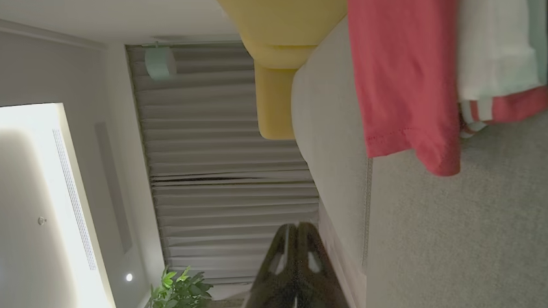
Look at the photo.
Input: camera to point (51, 154) distance pls
(A) 2.82 m
(B) 9.95 m
(C) 18.70 m
(D) 5.29 m
Output: A
Input: camera to point (269, 133) distance pls
(A) 1.56 m
(B) 5.59 m
(C) 10.57 m
(D) 2.95 m
Output: D
Input: In this image, which is closer: point (106, 100) or point (289, 131)?
(A) point (289, 131)
(B) point (106, 100)
Output: A
